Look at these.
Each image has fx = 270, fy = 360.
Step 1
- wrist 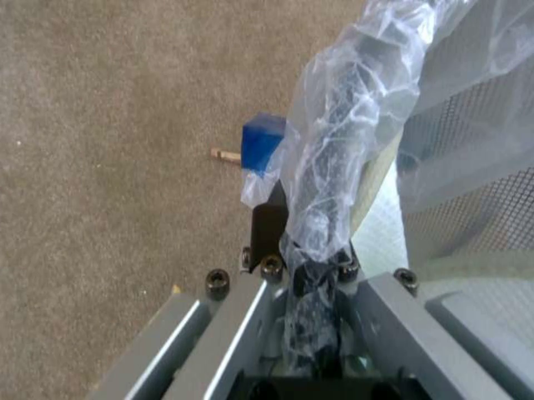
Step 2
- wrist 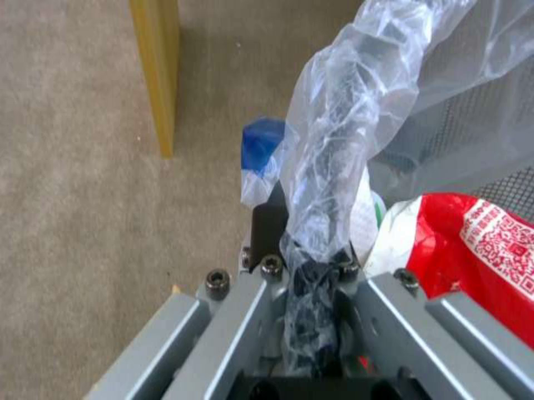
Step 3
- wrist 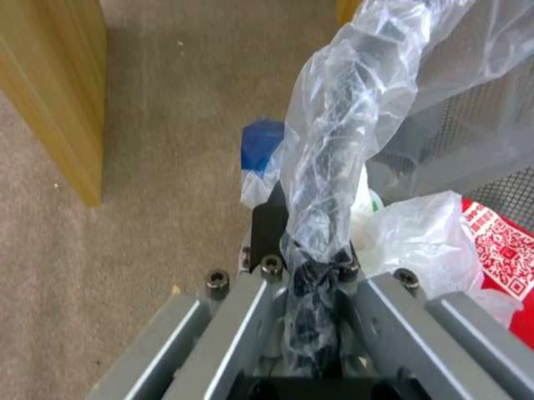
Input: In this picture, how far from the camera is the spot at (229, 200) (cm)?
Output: 57.9
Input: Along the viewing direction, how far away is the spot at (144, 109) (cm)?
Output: 62.9
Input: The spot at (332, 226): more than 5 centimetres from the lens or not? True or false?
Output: True
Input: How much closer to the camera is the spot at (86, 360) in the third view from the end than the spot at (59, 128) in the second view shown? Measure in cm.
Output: 29.3
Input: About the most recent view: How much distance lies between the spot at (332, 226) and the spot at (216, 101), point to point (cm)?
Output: 62.2
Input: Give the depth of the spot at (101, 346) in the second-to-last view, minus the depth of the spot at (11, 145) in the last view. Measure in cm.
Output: -8.5
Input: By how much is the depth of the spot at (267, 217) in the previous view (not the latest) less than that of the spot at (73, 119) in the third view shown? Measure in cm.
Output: 31.4
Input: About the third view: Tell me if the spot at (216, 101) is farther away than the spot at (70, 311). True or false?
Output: True
